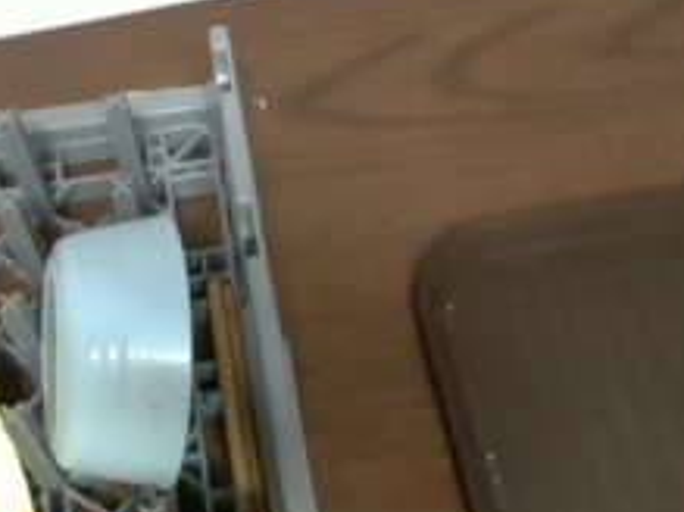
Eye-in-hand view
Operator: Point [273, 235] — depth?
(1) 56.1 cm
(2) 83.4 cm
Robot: 1
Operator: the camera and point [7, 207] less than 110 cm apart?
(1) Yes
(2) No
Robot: 1
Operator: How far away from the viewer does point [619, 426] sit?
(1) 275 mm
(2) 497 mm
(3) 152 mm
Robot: 2
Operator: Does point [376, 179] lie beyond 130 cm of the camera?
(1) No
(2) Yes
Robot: 1
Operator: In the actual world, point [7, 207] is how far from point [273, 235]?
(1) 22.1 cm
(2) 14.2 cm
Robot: 2
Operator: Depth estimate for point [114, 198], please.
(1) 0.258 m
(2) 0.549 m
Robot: 2
